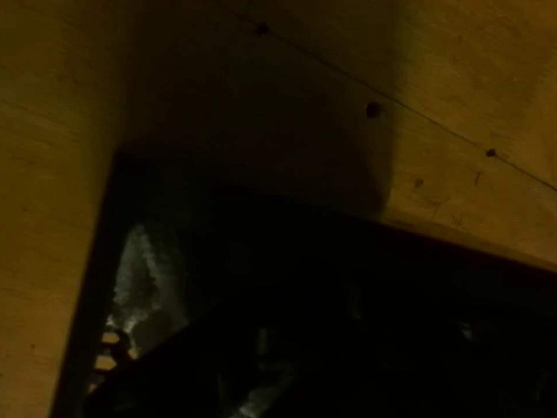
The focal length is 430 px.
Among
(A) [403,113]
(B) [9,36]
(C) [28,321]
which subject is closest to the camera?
(B) [9,36]

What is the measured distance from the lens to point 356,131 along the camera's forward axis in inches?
8.78

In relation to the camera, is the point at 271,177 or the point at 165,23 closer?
the point at 165,23

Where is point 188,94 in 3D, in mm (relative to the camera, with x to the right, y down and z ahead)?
(-42, -53, 197)

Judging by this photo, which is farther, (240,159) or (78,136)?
(240,159)

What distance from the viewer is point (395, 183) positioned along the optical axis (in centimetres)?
23.5

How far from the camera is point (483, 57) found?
23.4 centimetres

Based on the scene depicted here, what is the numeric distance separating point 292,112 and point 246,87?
2.6cm

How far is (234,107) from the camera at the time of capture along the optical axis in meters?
0.204

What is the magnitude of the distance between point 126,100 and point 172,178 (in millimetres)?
41

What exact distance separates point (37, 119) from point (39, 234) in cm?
5.2

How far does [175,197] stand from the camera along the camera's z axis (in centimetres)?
20.3

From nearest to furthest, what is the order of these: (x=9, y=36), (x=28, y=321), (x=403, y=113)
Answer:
(x=9, y=36), (x=28, y=321), (x=403, y=113)

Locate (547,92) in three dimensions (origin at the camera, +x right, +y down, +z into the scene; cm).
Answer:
(15.2, -6.6, 25.0)

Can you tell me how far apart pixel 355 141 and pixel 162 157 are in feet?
0.324

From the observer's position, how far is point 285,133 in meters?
0.213

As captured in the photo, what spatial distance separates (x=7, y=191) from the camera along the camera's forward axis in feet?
0.603

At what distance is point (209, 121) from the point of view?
20.2cm

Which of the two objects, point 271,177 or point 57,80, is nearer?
point 57,80

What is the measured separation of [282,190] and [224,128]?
4.3cm

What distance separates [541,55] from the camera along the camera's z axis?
24.4cm

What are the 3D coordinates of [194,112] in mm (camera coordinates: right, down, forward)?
(-40, -45, 199)

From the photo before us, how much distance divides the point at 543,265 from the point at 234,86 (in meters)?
0.221
